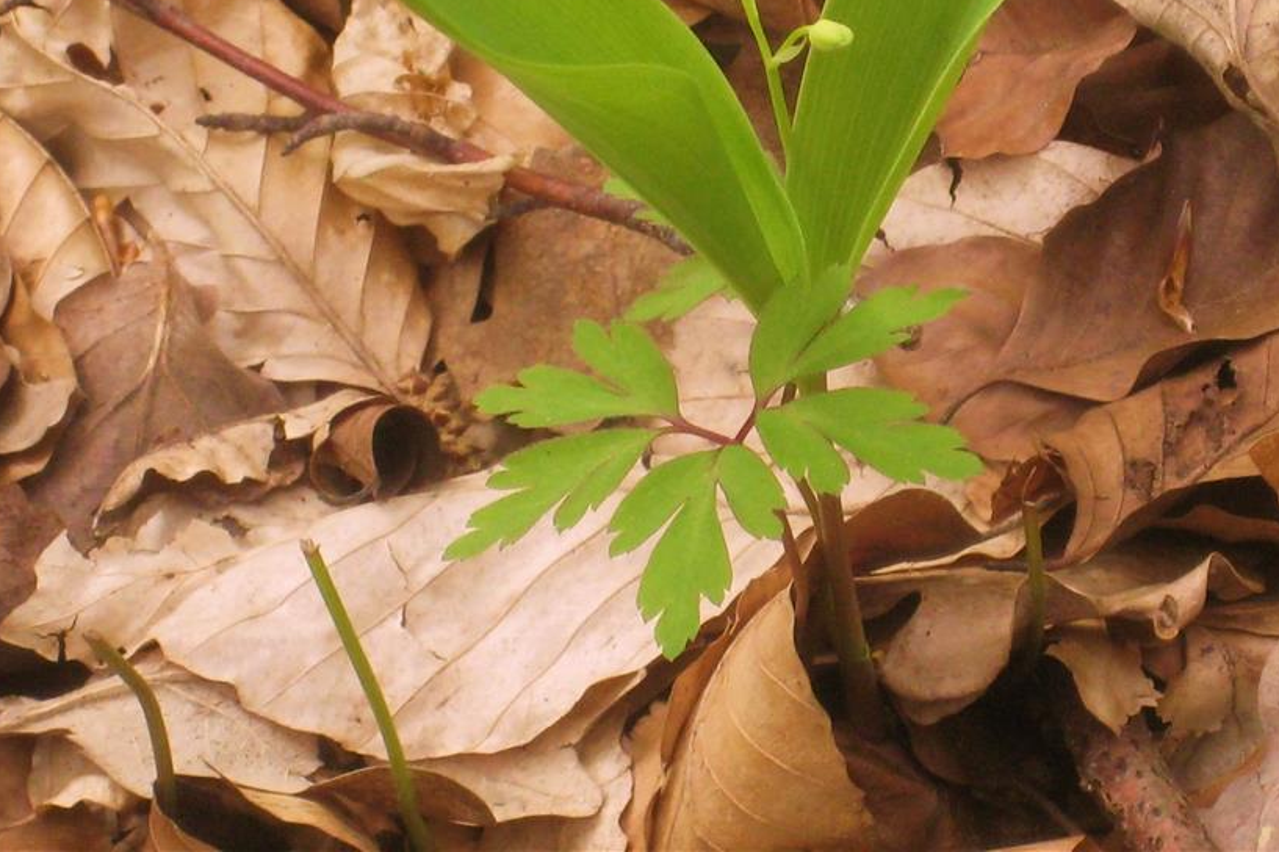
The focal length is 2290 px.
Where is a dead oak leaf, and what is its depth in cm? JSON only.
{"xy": [1268, 50], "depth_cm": 35.8}
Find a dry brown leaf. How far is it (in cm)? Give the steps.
Pixel: (398, 602)
Edges: (18, 608), (879, 489)
Size in pixels = sqrt((879 - 18)^2 + (608 - 489)^2) = 869 px
True size: about 13.7 cm
Depth = focal length * true size / size in pixels = 2290 * 13.7 / 869 = 36.1 cm
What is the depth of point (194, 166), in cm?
42.7
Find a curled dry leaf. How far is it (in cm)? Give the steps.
Pixel: (223, 182)
Edges: (69, 5), (399, 376)
Size in pixels = sqrt((399 - 69)^2 + (376 - 5)^2) = 497 px
True size: about 9.2 cm
Depth = focal length * true size / size in pixels = 2290 * 9.2 / 497 = 42.4 cm
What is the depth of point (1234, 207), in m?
0.368
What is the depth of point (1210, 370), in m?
0.355
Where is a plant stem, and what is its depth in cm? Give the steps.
Pixel: (151, 719)
Edges: (94, 630), (177, 812)
Size in pixels = sqrt((177 - 94)^2 + (812 - 630)^2) = 200 px
True size: about 2.8 cm
Depth = focal length * true size / size in pixels = 2290 * 2.8 / 200 = 32.1 cm
